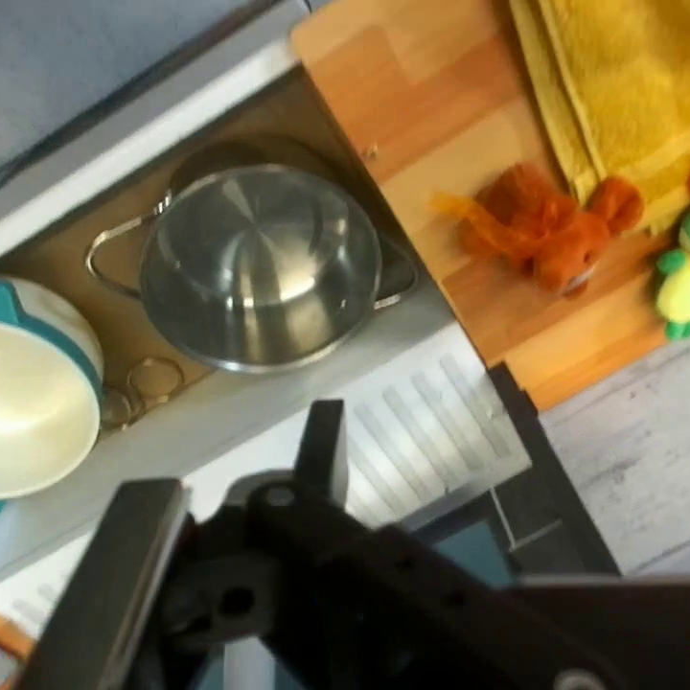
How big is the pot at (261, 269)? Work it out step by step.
True size ≈ 12.7 cm
Opposite edges: (173, 179), (328, 353)
Apparent size = √((328 − 173)² + (353 − 179)²) = 233 px
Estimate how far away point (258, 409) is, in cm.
41.0
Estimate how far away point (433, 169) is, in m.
0.33
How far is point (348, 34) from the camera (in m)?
0.30
